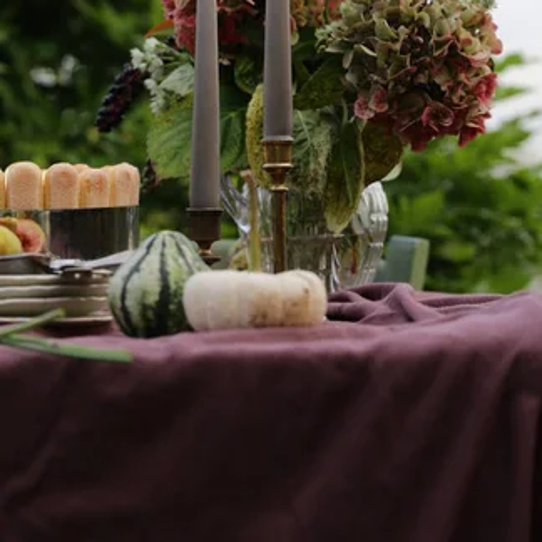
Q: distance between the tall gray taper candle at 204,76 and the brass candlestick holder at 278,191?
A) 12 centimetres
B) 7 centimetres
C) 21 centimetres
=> A) 12 centimetres
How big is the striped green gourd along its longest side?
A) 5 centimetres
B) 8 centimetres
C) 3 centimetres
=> B) 8 centimetres
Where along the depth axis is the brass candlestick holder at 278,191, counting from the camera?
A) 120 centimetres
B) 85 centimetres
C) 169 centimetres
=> C) 169 centimetres
